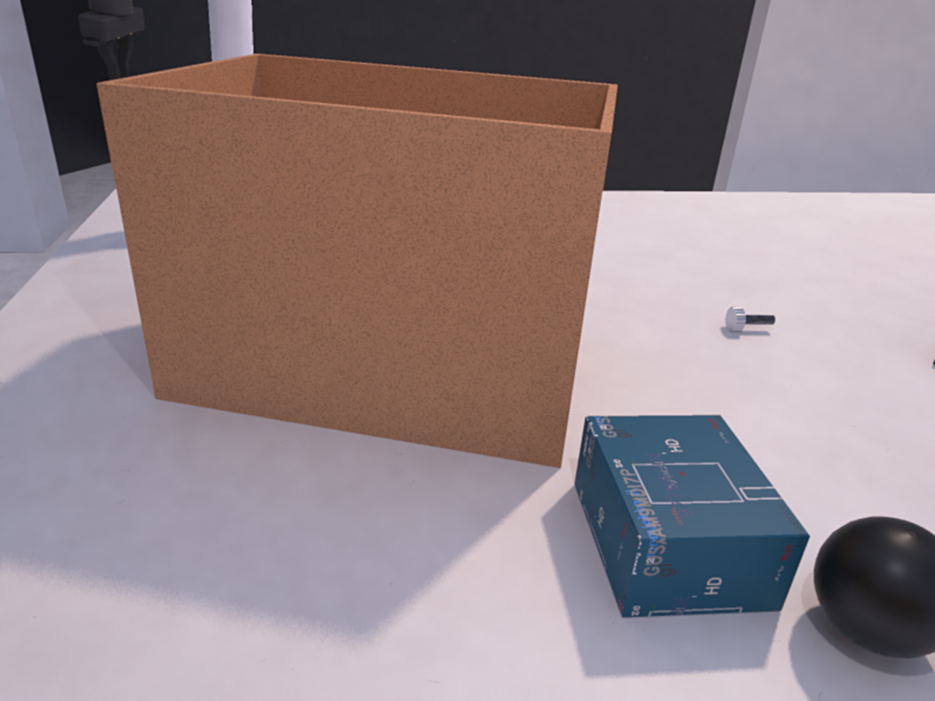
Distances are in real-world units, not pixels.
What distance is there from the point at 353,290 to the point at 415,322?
1.73 inches

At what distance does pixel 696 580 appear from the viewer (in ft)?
1.16

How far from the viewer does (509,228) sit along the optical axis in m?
0.40

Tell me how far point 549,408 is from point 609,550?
0.335 ft

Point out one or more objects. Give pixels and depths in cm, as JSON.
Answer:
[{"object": "box", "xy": [685, 517], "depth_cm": 35.1}, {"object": "bolt", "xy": [740, 319], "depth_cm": 65.6}]

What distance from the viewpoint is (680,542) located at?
33.8 centimetres

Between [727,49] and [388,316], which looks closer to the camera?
[388,316]

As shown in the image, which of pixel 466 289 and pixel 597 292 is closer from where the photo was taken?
pixel 466 289

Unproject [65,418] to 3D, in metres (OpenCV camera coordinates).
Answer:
(-0.281, 0.048, 0.487)

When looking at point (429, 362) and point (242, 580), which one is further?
point (429, 362)

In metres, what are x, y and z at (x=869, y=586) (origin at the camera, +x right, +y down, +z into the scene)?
(0.187, 0.110, 0.323)

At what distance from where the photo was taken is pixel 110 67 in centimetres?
108.9

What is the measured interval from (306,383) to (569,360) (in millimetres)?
181

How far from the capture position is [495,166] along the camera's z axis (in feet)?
1.26

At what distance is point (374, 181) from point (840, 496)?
361 millimetres

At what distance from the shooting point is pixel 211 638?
1.104 feet

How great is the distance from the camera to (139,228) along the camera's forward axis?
45.0 cm

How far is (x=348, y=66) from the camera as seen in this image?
566 mm
